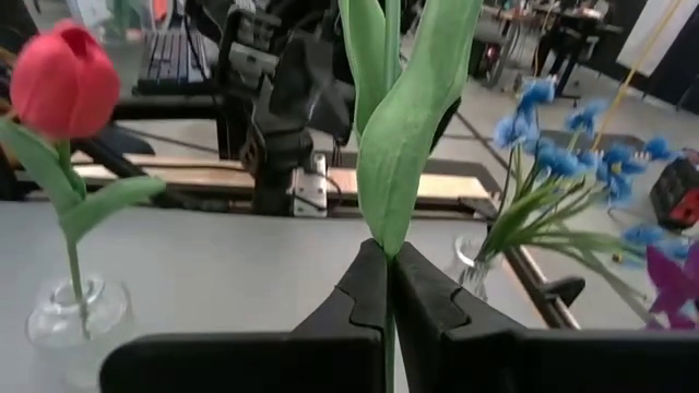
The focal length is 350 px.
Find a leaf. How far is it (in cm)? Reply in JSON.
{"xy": [37, 156], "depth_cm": 16.1}
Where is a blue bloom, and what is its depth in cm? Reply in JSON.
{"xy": [656, 147], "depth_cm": 29.0}
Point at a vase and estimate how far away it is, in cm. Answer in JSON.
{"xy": [73, 340], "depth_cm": 28.6}
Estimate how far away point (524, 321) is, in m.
0.456
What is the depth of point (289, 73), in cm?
24.5
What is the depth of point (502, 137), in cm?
27.5
